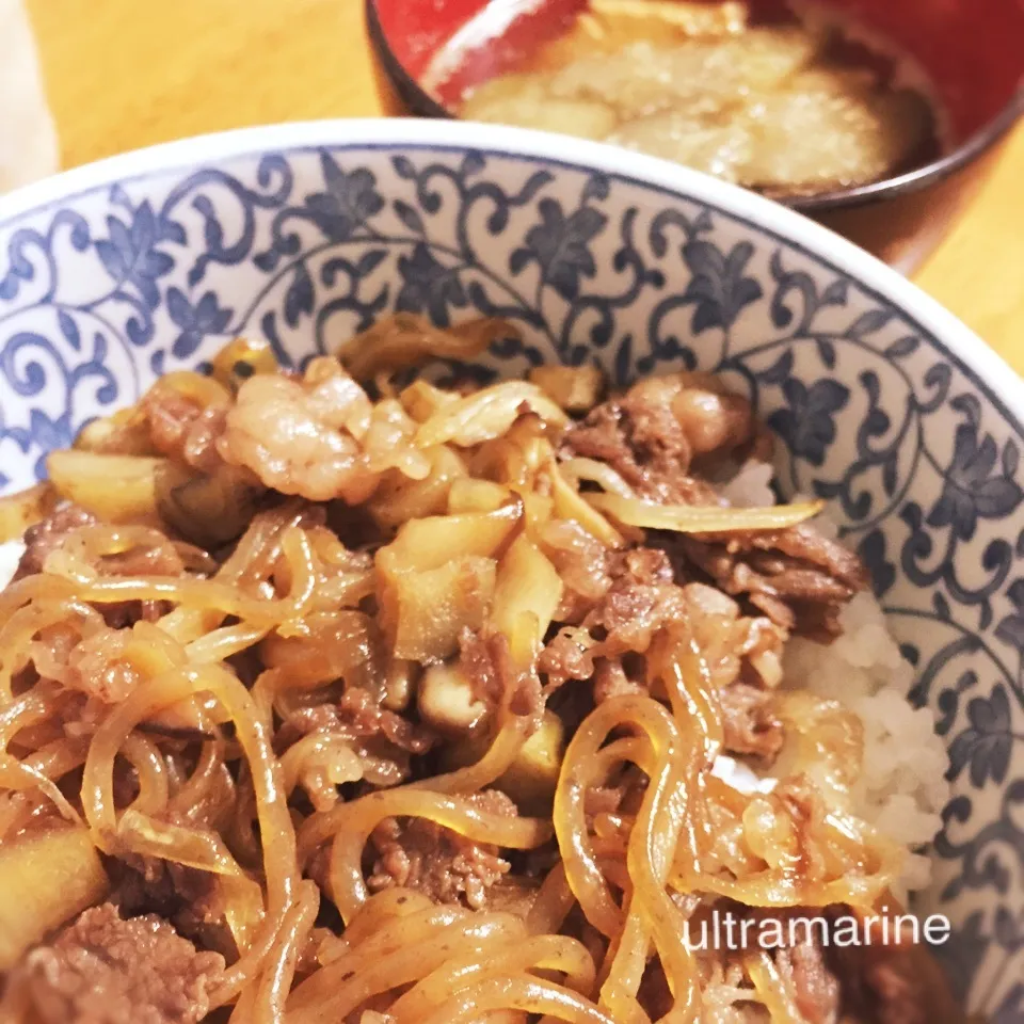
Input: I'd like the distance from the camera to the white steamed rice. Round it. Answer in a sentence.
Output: Seen from the camera, the white steamed rice lies at a depth of 0.21 meters.
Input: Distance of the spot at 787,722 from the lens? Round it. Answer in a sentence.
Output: From where the picture was taken, the spot at 787,722 is about 0.22 meters away.
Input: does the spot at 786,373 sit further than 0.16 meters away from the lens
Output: Yes
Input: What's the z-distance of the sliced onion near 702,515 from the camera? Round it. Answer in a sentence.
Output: The estimated depth of the sliced onion near 702,515 from the camera is 0.21 meters.
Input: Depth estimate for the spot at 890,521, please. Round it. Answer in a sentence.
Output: The depth of the spot at 890,521 is 0.22 meters.
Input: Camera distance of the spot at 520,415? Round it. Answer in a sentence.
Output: Measured from the camera, the spot at 520,415 is 0.22 meters away.
